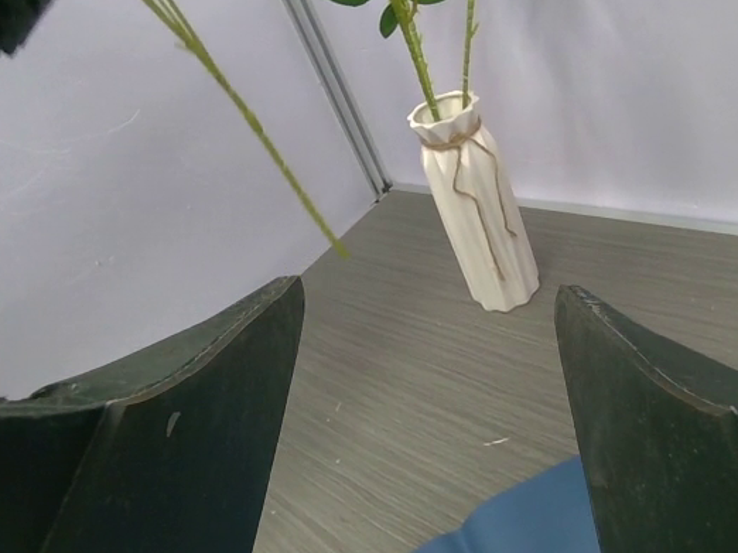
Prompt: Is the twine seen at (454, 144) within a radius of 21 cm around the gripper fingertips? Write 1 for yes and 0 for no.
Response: 0

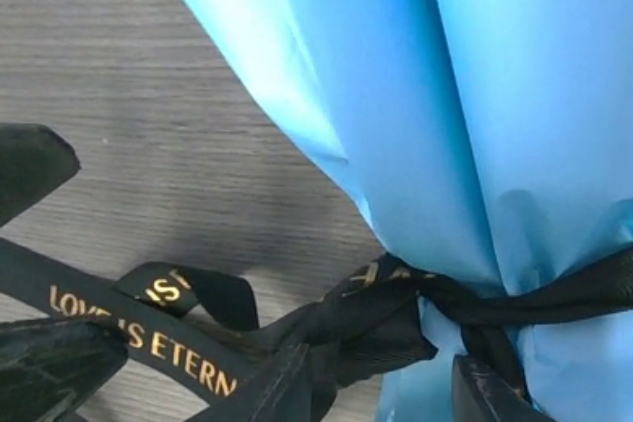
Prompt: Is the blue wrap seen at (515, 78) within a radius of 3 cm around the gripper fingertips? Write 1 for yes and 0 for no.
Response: 0

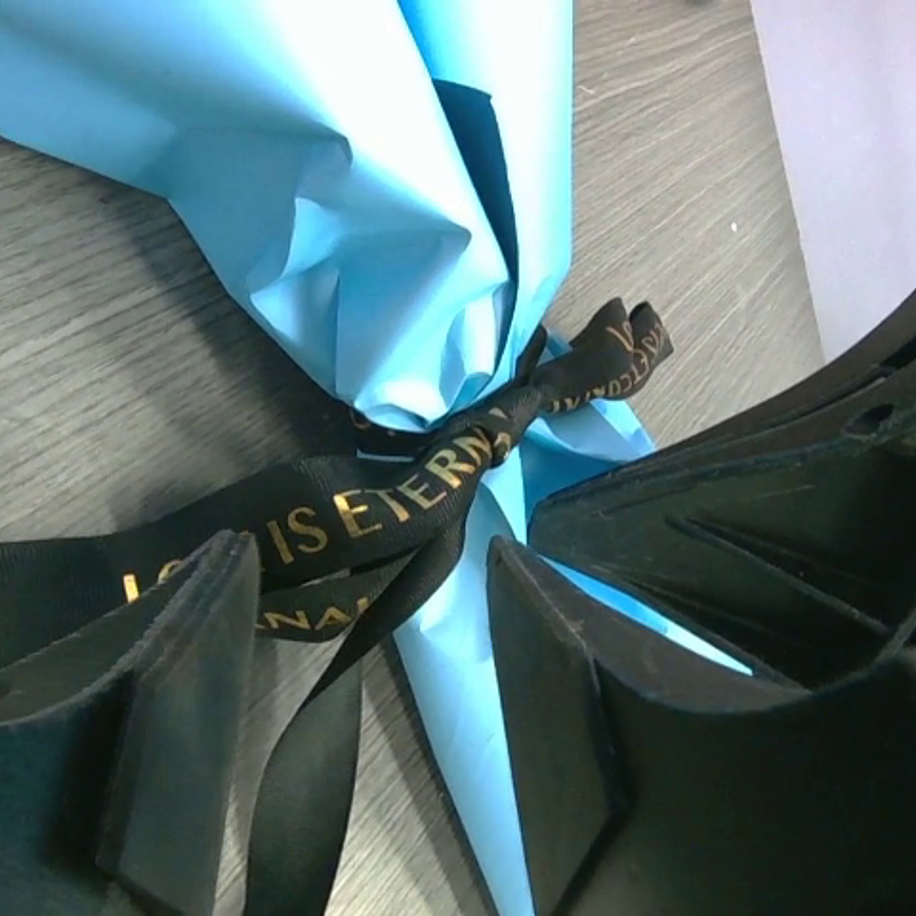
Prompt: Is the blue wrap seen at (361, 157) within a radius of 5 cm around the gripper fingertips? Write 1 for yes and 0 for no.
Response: 0

